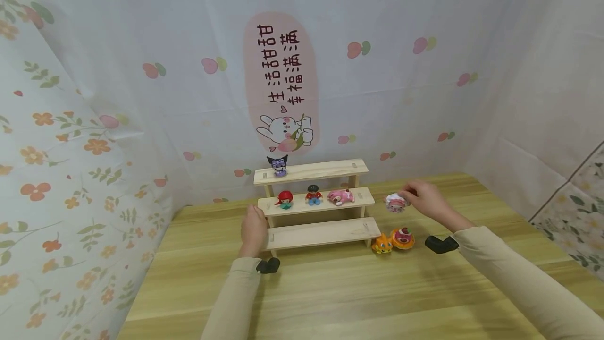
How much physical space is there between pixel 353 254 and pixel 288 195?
0.742 ft

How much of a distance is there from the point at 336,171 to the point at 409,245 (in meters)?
0.26

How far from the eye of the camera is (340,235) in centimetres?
55.0

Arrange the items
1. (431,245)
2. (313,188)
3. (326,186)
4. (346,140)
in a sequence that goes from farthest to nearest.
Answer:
(326,186) > (346,140) > (313,188) > (431,245)

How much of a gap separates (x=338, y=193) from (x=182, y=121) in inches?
16.89

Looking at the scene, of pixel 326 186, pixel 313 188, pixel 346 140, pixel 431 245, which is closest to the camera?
pixel 431 245

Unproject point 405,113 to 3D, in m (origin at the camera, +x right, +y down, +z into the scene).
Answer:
(0.282, -0.166, 0.583)

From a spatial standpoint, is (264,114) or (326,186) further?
(326,186)

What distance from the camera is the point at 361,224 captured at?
57.0cm

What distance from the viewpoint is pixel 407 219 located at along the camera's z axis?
2.041 feet

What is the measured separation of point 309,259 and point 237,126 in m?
0.41

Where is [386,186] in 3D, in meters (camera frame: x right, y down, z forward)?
(0.286, 0.057, 0.723)

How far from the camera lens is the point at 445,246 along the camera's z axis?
1.354 feet

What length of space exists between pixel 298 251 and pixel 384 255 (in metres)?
0.21

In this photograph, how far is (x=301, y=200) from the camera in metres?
0.59

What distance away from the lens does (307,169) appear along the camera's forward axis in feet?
1.98

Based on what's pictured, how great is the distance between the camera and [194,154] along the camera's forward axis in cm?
61.0

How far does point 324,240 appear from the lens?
1.787ft

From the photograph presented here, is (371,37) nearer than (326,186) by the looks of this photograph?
Yes

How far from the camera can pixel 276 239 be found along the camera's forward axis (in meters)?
0.56

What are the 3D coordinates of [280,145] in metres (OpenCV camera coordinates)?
(-0.050, -0.079, 0.616)

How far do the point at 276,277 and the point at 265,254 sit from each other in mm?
63

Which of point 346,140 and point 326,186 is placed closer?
point 346,140
